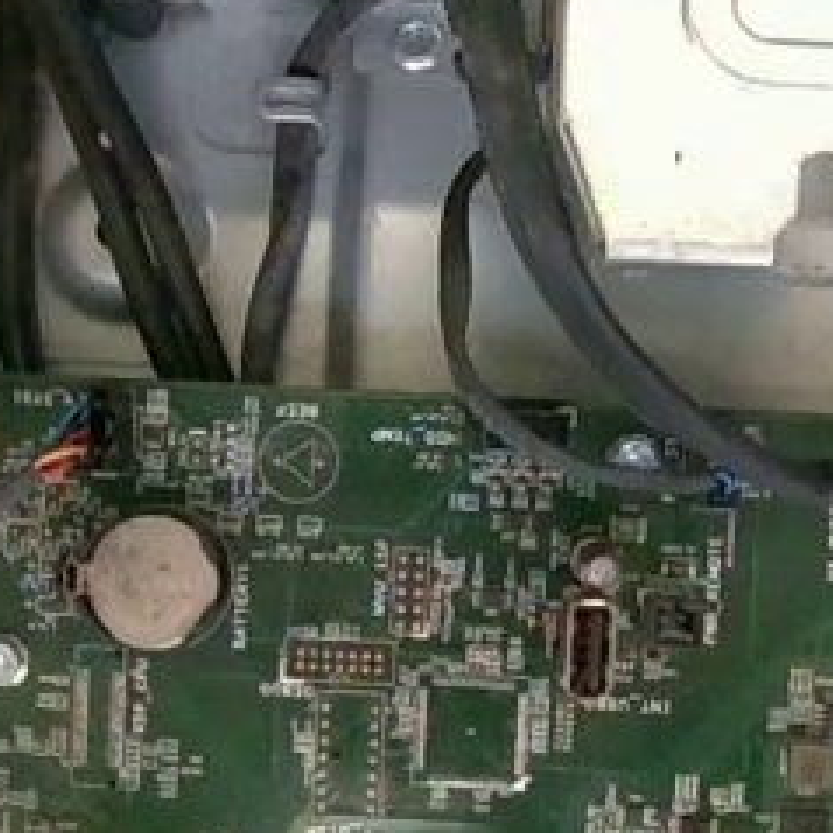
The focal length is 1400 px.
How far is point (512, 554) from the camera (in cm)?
21.0
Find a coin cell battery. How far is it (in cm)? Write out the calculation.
Position in the image: (155, 568)
Endpoints: (104, 532), (200, 629)
Apparent size = sqrt((200 - 104)^2 + (629 - 532)^2) = 136 px
Physical size: about 2.0 cm
Depth = focal length * physical size / apparent size = 1400 * 2.0 / 136 = 20.6 cm
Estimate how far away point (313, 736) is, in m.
0.211
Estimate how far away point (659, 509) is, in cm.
20.9
